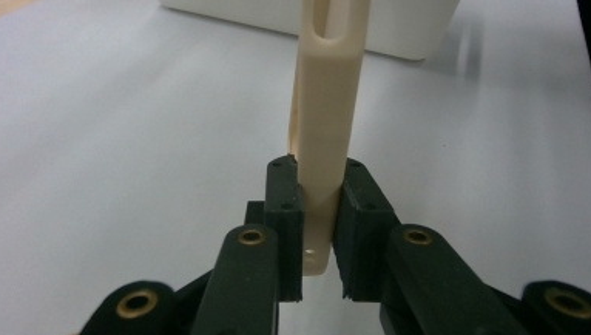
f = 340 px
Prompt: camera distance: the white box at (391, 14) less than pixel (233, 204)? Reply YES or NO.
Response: NO.

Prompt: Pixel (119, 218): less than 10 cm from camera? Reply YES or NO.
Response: NO.

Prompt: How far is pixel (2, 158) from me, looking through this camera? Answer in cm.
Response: Looks like 19.8 cm.

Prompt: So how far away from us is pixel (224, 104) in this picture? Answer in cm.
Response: It's about 23.9 cm away.

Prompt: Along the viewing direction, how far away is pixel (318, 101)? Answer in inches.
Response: Looks like 2.9 in.

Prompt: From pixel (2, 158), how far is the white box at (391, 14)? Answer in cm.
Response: roughly 27.7 cm

